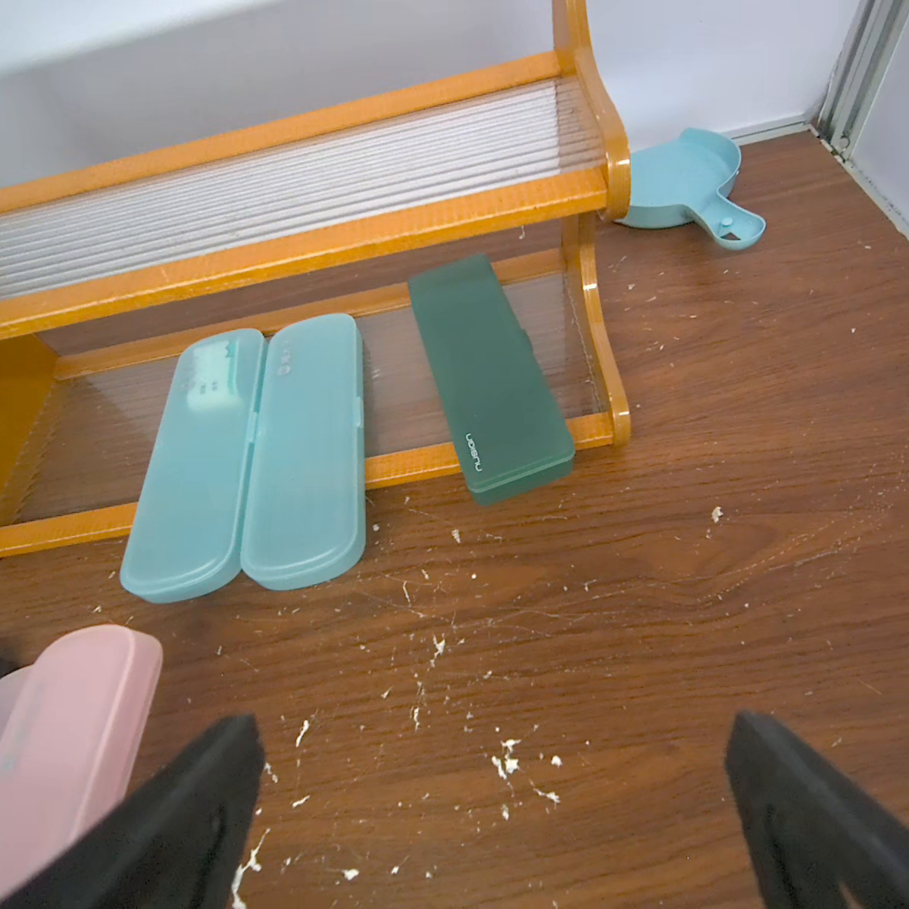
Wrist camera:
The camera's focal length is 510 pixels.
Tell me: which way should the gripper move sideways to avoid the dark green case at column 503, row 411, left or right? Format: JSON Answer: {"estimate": "left"}
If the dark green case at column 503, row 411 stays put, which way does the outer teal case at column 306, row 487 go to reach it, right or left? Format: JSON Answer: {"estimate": "right"}
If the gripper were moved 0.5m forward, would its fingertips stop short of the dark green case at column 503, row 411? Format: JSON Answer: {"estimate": false}
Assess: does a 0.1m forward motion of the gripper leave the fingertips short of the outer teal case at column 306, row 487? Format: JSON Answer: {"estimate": true}
